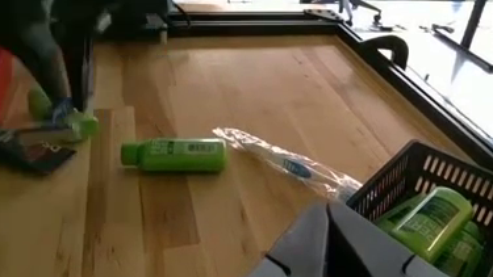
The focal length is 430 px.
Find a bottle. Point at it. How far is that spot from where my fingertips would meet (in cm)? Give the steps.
Where the fingertips would meet: pixel (332, 216), depth ≈ 10.9 cm
Bottle: pixel (161, 155), depth ≈ 39.6 cm
Ahead = object depth - fingertip depth = 39.6 - 10.9 = 28.7 cm
Right of the fingertips ≈ -13.2 cm
Down from the fingertips ≈ -0.7 cm
Total distance = √(ahead² + right² + down²) = √(28.7² + (-13.2)² + (-0.7)²) = 31.6 cm
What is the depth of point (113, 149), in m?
0.43
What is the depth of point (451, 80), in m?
2.82
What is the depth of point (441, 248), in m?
0.31
